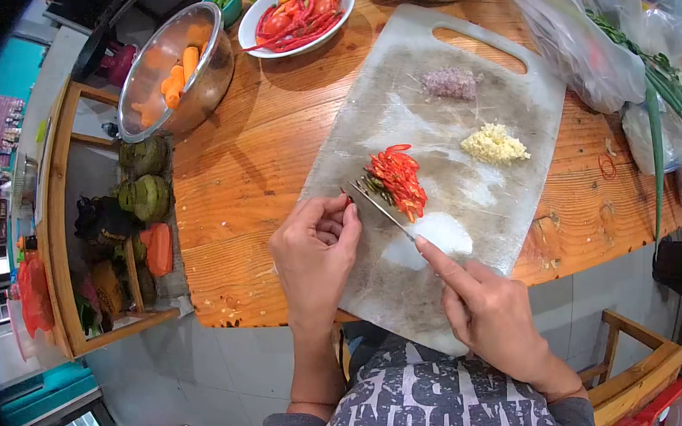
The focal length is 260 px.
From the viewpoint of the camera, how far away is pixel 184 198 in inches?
13.56

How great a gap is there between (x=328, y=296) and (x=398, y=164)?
144 millimetres

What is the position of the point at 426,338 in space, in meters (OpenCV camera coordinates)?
(0.091, 0.136, 0.251)

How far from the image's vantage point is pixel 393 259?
26.5 cm

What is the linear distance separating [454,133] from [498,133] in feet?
0.159

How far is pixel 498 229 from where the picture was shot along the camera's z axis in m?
0.240

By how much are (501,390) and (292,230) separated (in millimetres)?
255

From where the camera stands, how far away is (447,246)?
0.250 meters

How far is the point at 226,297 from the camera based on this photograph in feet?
1.060

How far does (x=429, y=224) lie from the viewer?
0.846 feet

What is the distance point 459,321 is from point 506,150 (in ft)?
0.576

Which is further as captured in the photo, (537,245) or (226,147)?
(226,147)

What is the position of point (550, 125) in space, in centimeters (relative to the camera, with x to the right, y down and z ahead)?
(23.9, -10.8, 22.2)

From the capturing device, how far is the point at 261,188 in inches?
12.34

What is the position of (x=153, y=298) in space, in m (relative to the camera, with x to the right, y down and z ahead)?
(-1.136, 0.481, 1.224)

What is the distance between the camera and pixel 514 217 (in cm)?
23.5

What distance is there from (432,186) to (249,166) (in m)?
0.220

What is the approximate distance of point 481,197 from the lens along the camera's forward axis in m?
0.246

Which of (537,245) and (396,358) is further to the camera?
(396,358)

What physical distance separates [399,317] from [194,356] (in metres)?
1.458
